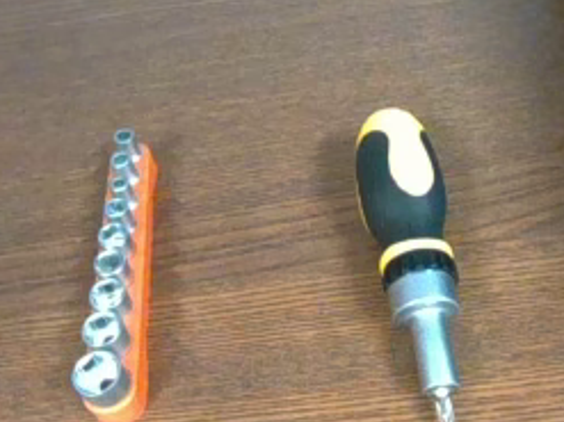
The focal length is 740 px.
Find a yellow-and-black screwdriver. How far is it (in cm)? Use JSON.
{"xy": [400, 183], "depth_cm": 24.8}
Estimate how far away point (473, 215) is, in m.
0.273
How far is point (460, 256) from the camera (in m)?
0.263
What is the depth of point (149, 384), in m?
0.249
